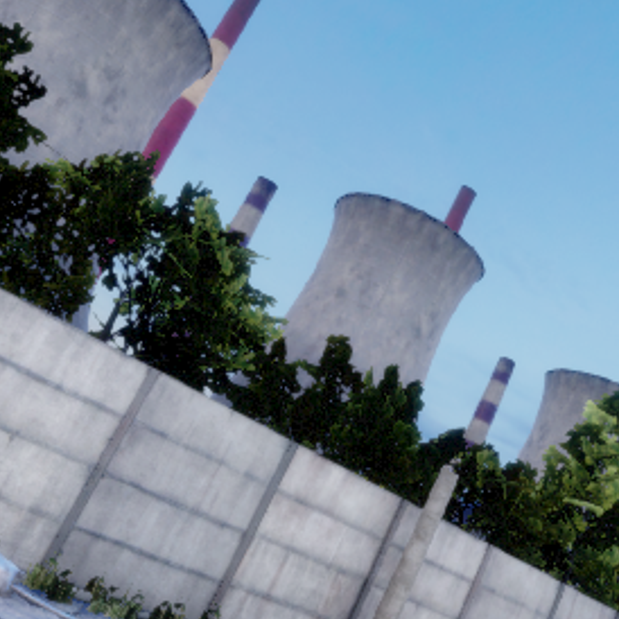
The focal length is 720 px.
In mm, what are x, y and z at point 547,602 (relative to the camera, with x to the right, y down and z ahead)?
(6017, 7385, 17095)

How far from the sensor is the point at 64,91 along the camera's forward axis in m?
76.5

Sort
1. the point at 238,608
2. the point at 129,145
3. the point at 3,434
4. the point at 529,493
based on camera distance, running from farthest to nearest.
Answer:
the point at 129,145 > the point at 529,493 > the point at 238,608 > the point at 3,434

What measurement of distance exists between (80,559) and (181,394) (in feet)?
10.1

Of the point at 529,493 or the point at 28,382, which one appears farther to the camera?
the point at 529,493

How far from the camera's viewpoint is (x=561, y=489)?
76.3 ft

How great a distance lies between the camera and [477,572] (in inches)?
629

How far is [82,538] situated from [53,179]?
8706mm

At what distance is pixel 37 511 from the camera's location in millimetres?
11722

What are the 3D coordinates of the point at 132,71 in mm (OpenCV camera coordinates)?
(-18010, -24692, 80888)

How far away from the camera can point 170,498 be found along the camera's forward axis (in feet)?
41.7

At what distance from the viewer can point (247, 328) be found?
61.6 feet

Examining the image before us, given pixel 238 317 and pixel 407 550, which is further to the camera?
pixel 238 317

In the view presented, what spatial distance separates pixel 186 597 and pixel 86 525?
2.26 metres

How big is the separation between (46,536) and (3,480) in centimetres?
114

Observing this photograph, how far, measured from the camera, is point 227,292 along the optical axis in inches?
704

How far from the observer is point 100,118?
259 ft

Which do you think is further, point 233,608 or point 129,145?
point 129,145

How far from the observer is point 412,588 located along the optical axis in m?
15.1

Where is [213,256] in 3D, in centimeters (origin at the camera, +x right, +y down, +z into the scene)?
(-219, -119, 1802)

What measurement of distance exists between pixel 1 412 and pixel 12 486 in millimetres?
1170

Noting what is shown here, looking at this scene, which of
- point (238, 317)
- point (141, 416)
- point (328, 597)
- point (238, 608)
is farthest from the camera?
point (238, 317)

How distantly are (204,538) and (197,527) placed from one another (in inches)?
10.1
